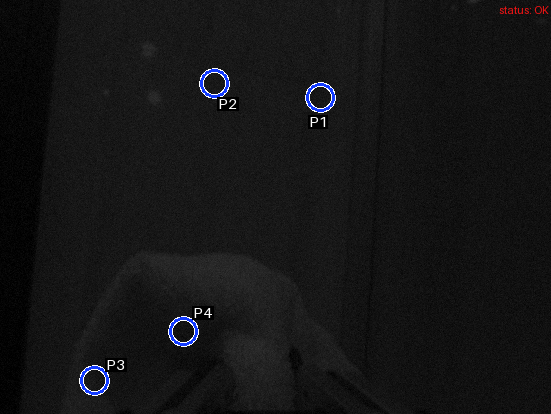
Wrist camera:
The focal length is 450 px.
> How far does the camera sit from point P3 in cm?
About 19.0 centimetres.
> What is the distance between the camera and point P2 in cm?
About 74.7 centimetres.
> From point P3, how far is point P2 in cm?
About 59.7 centimetres.
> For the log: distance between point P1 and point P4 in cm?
About 65.0 centimetres.
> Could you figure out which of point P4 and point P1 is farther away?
Point P1.
